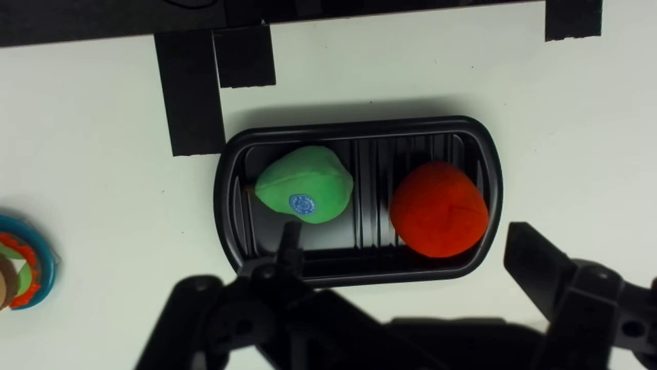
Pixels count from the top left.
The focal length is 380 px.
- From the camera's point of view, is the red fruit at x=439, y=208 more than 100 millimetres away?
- yes
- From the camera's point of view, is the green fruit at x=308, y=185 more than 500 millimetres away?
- no
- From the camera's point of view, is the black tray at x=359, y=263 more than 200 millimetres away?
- yes
